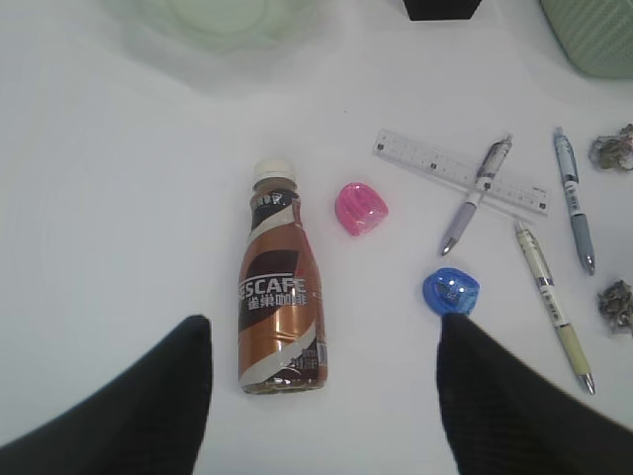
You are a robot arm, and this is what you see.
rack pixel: Not in the image.
coffee pixel: x=282, y=297
